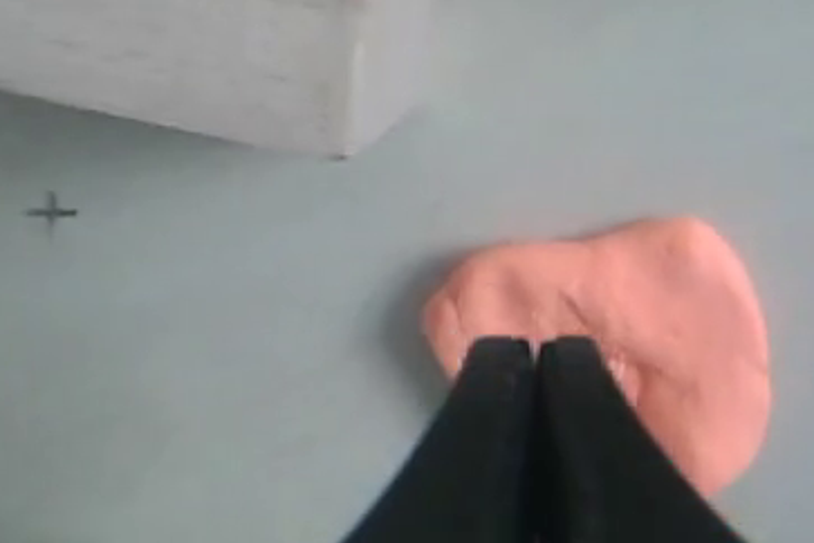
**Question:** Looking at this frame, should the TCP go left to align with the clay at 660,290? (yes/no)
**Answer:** no

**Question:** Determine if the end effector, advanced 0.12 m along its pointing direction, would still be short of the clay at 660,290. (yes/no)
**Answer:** no

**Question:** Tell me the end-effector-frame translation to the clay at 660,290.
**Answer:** 0.024 m right, 0.029 m down, 0.078 m forward

